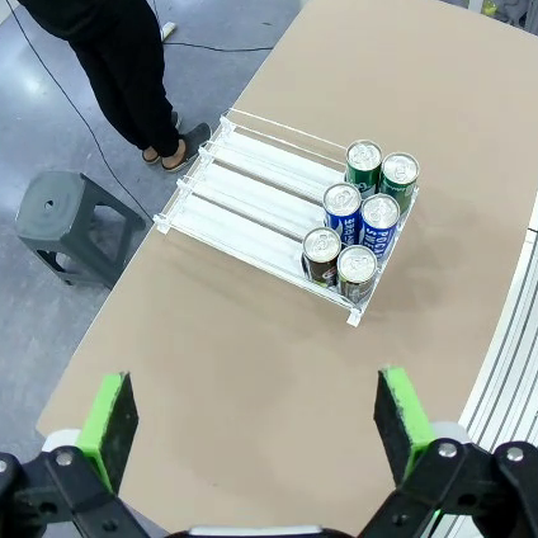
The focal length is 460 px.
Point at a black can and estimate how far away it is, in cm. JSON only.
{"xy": [321, 245], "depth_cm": 60.1}
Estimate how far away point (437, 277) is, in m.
0.68
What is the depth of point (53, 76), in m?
2.26
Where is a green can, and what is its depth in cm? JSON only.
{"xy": [400, 166], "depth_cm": 60.6}
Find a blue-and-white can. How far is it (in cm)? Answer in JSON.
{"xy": [340, 198], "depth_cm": 60.4}
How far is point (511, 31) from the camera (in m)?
0.85
